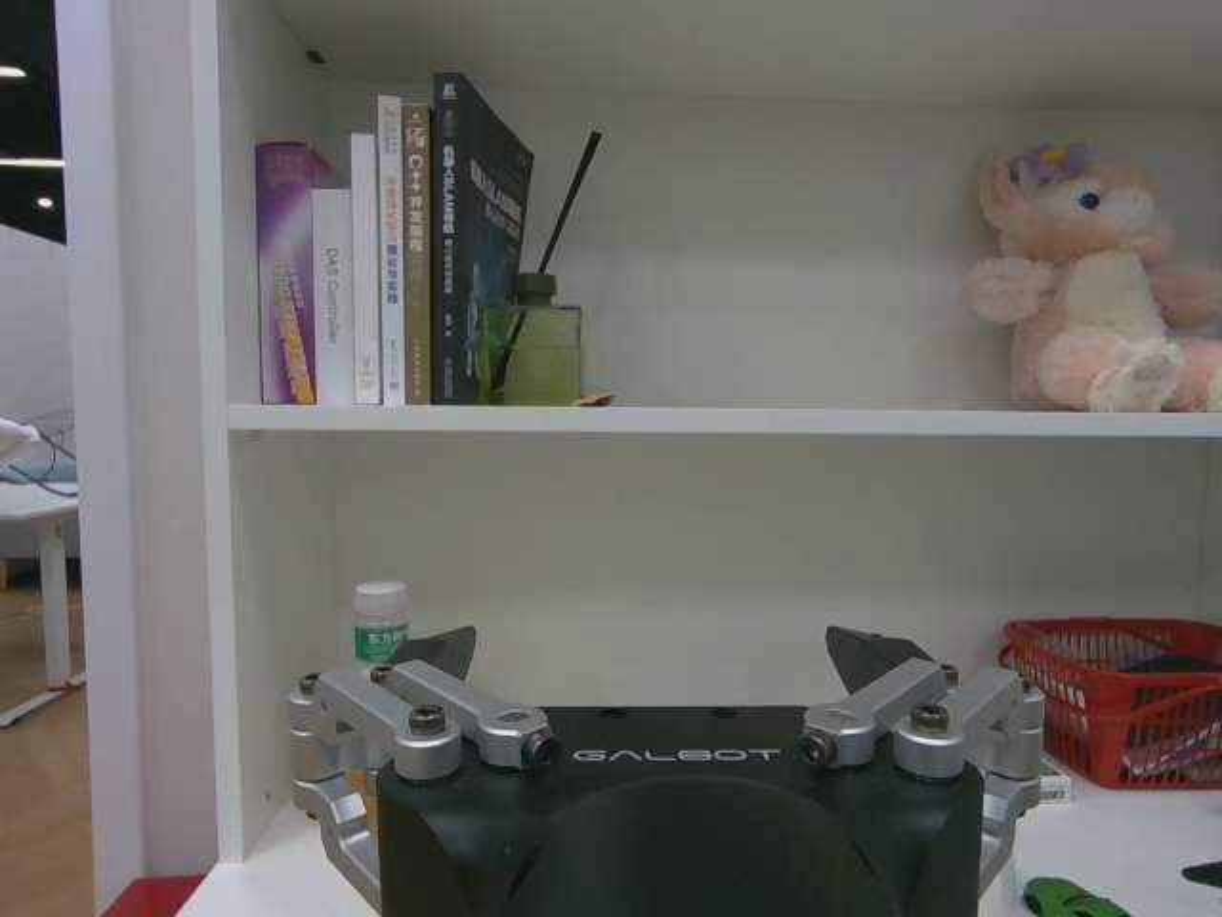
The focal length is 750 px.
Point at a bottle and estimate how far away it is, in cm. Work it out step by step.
Pixel: (379, 602)
Edges: (356, 622), (407, 622)
Apparent span = 407 - 356 = 51 px
Real span ~ 3.9 cm
Distance = focal length * real span / apparent span = 750 * 3.9 / 51 = 57.4 cm
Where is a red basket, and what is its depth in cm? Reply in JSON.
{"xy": [1127, 730], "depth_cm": 66.6}
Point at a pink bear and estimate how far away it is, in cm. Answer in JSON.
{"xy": [1089, 310], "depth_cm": 69.1}
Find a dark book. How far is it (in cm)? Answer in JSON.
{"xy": [482, 161], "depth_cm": 63.2}
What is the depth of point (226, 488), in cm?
54.0
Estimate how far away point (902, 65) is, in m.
0.701
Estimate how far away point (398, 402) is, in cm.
59.5
